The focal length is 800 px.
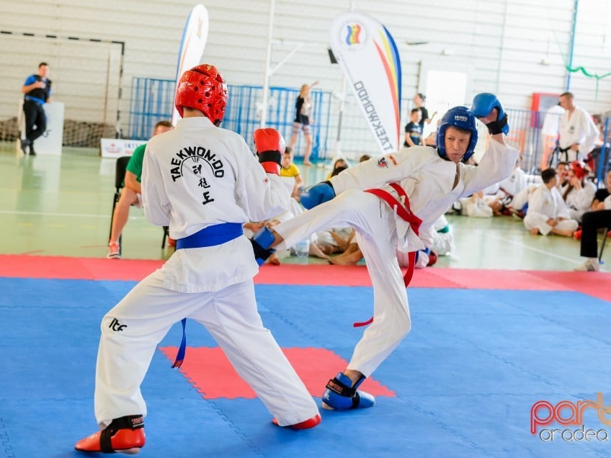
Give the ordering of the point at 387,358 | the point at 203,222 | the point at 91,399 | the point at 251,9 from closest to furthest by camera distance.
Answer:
1. the point at 203,222
2. the point at 91,399
3. the point at 387,358
4. the point at 251,9

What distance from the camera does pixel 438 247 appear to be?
366 inches

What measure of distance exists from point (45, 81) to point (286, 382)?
13.1 metres

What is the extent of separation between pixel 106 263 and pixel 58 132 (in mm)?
9582

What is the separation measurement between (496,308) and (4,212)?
5.69m

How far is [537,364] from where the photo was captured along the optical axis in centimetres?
544

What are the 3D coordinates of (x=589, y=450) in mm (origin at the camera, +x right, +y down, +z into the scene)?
(1416, 1104, 4010)

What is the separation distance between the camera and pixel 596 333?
21.2 feet

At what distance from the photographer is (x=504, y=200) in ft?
45.3

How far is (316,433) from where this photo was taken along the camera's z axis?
3920 millimetres

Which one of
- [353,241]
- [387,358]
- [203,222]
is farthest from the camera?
[353,241]

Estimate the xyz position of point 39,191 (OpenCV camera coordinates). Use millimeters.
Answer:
(-3680, -523, 11111)

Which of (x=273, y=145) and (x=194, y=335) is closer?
(x=273, y=145)

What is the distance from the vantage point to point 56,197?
35.3 ft

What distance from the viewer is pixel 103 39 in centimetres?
1813

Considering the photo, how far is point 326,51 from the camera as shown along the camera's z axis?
64.4 ft

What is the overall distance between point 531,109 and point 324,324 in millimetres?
16464

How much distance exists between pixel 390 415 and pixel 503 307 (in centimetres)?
315

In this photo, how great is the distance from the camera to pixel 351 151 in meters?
20.1

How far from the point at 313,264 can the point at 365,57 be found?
2.73m

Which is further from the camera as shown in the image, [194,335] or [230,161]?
[194,335]

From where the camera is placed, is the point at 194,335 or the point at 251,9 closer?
the point at 194,335

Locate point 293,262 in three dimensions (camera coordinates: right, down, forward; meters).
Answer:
(-0.13, 0.35, 8.46)
